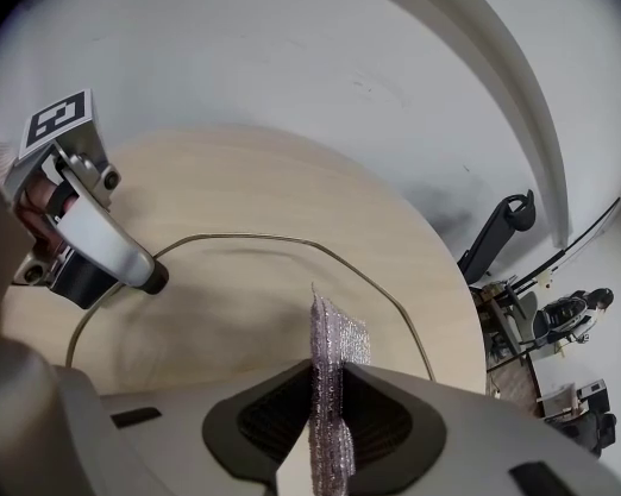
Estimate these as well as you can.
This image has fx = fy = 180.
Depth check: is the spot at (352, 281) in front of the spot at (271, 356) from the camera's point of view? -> No
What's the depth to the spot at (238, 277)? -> 204 mm
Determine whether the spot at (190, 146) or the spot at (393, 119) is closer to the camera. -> The spot at (190, 146)
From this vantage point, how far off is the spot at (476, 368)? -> 221 mm
